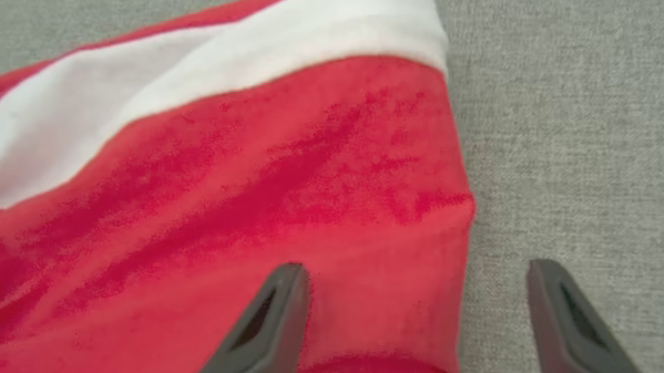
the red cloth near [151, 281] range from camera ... 13.4 cm
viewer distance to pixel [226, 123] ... 13.5 cm
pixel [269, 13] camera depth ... 13.7 cm
